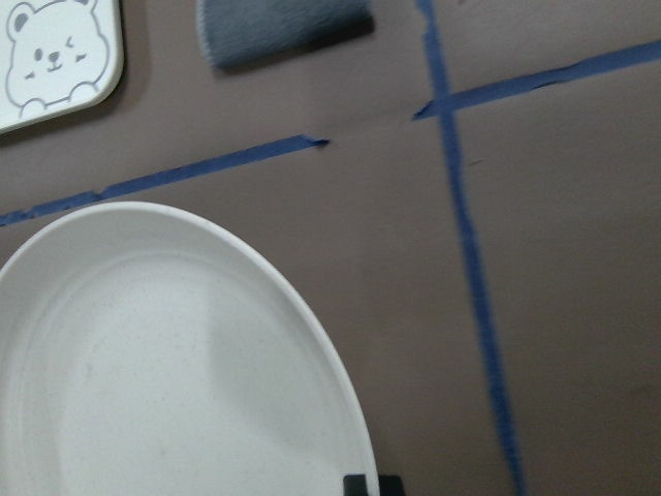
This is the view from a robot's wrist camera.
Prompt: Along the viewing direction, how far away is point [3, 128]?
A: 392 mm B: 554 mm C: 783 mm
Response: A

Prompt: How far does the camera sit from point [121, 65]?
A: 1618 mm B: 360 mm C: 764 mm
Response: B

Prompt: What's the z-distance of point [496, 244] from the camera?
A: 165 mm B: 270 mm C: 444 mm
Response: B

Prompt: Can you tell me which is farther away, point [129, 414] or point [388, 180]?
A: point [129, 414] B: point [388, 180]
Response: B

